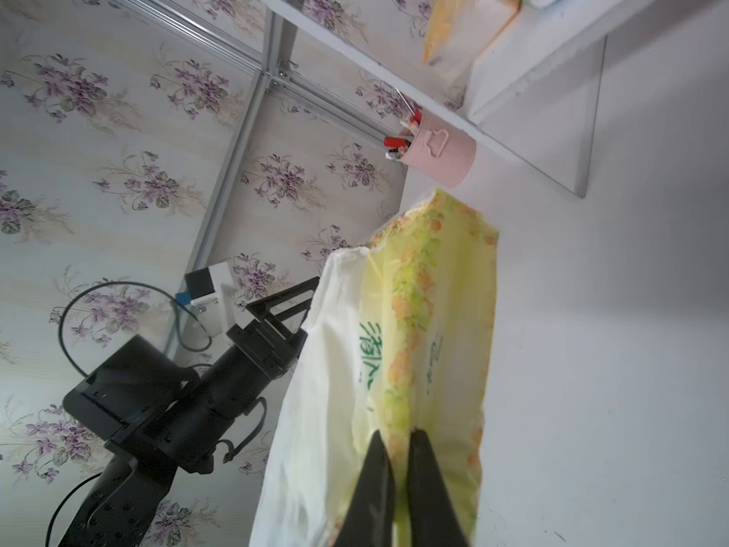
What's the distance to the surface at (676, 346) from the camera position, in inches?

8.0

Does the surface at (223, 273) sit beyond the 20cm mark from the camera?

Yes

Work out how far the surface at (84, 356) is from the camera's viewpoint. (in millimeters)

594

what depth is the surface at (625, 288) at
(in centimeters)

24.7

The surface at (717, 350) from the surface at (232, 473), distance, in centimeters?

77.7

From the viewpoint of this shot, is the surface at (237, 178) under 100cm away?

Yes

